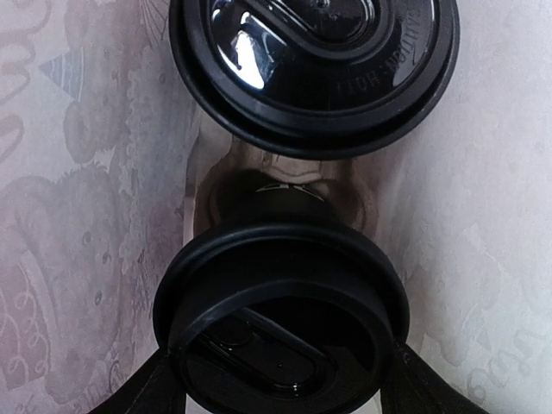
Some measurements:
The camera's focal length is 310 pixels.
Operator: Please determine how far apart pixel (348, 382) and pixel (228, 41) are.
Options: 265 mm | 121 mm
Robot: 121 mm
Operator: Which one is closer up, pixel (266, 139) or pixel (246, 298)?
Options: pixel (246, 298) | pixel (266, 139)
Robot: pixel (246, 298)
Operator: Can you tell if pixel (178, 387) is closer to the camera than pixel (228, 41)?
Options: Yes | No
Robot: Yes
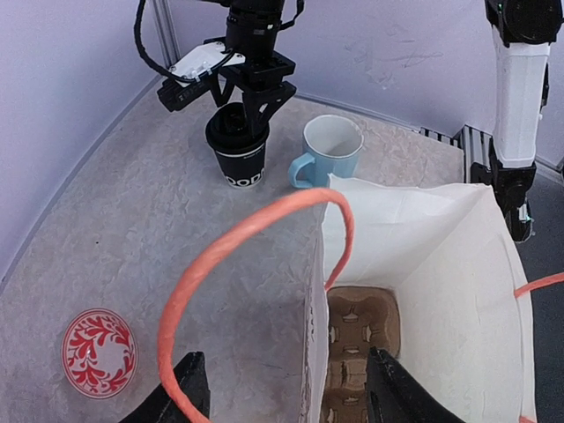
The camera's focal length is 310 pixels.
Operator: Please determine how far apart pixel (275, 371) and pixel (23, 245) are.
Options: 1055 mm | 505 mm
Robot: 505 mm
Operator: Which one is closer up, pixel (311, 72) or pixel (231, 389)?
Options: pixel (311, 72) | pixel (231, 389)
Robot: pixel (231, 389)
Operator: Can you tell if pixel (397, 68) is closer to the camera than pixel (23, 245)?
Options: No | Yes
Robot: No
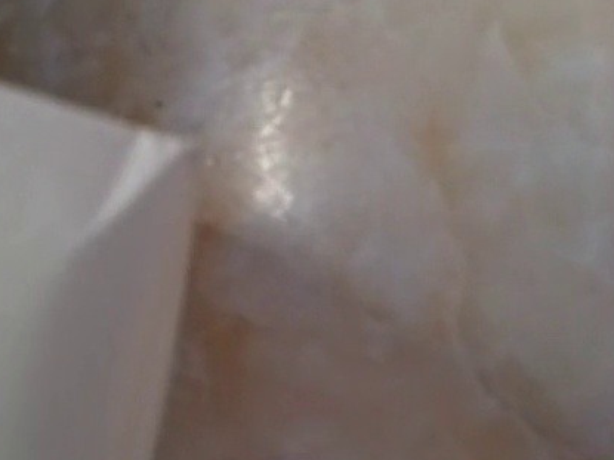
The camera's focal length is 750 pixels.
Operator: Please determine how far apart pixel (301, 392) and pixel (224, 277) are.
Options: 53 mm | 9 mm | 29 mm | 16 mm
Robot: 29 mm
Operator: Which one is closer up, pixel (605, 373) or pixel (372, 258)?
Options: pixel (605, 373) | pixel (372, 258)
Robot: pixel (605, 373)
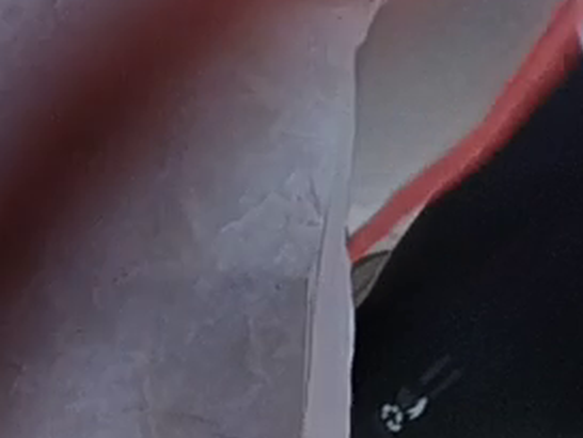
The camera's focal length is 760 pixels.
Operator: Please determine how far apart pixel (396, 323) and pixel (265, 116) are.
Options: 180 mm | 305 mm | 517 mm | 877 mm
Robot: 305 mm
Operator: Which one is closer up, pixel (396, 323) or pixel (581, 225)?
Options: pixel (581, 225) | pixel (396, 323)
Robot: pixel (581, 225)
